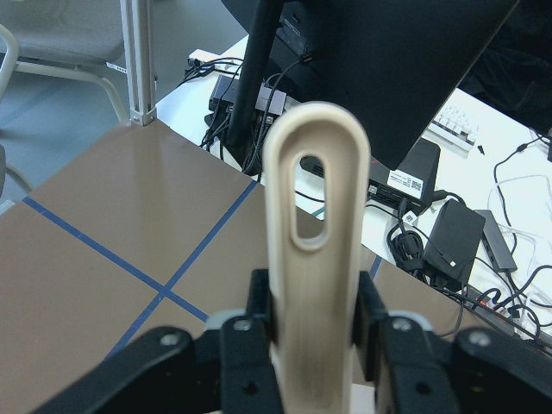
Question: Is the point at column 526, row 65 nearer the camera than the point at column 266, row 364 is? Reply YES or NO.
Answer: NO.

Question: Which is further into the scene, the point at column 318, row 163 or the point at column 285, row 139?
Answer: The point at column 318, row 163.

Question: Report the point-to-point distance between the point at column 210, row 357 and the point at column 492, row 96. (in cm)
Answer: Approximately 131.0 centimeters.

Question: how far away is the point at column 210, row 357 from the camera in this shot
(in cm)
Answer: Approximately 10.7 centimeters.

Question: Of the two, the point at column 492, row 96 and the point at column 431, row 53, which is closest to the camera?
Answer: The point at column 431, row 53.

